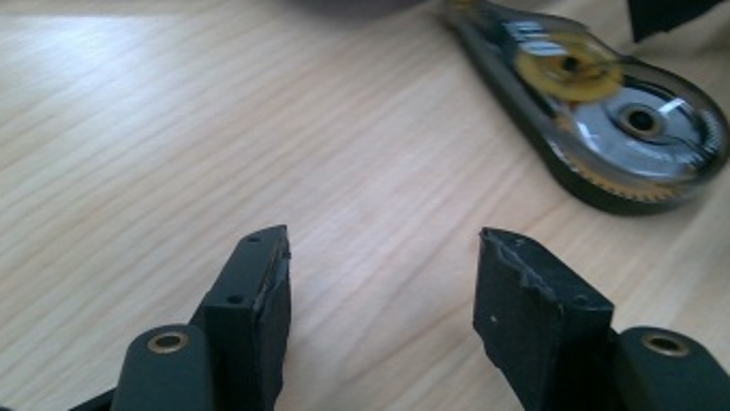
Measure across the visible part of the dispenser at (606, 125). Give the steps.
Physical size ≈ 8.5 cm
Endpoints: (462, 47), (707, 180)
Size in the image = √((707 − 462)² + (180 − 47)²) = 279 px
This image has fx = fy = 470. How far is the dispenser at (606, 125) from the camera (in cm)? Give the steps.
Distance = focal length × physical size / size in the image = 470 × 8.5 / 279 = 14.3 cm
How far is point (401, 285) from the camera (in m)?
0.118
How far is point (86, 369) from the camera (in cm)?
10.4
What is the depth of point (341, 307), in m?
0.114
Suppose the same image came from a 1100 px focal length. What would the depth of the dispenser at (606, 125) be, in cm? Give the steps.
Distance = focal length × physical size / size in the image = 1100 × 8.5 / 279 = 33.5 cm
